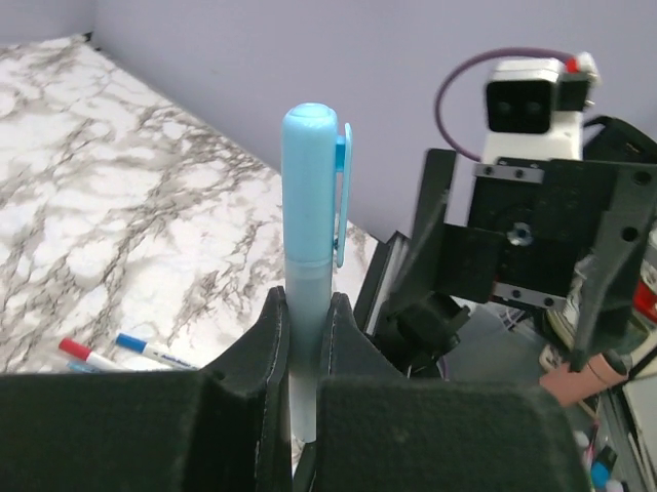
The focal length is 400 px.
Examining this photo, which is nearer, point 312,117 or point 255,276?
point 312,117

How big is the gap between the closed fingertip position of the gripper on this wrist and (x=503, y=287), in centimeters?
17.4

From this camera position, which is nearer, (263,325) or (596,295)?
(263,325)

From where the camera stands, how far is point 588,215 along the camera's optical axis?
237 mm

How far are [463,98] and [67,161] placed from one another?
2.057 feet

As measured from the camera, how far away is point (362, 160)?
0.796 meters

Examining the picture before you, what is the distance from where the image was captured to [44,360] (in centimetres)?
38.9

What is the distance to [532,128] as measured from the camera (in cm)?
26.3

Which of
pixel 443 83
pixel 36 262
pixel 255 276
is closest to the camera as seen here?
pixel 36 262

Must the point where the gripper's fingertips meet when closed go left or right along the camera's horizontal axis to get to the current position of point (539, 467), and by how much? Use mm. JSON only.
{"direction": "right", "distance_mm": 21}

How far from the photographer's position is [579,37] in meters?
0.606

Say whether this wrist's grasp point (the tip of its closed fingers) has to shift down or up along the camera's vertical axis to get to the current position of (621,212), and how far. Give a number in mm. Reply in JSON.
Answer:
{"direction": "up", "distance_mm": 39}

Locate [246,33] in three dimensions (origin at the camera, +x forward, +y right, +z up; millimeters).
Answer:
(726, -154, 397)

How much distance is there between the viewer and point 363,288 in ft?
2.304

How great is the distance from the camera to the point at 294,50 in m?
0.720

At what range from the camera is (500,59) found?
646 mm

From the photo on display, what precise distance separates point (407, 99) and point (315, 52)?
0.601 feet

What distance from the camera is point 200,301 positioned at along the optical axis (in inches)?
20.49

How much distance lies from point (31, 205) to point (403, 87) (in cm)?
58.8

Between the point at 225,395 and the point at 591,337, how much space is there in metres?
0.196

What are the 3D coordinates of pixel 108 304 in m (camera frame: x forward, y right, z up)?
(0.457, -0.255, -0.062)

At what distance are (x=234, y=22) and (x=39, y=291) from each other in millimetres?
561

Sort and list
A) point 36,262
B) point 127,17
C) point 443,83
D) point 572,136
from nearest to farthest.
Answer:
point 572,136 < point 36,262 < point 443,83 < point 127,17

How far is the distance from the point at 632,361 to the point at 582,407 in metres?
0.186

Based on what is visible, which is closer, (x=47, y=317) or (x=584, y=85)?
(x=584, y=85)

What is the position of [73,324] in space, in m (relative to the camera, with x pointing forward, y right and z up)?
(0.424, -0.274, -0.078)

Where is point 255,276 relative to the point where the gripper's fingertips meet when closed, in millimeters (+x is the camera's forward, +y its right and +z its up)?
(445, -106, -19)
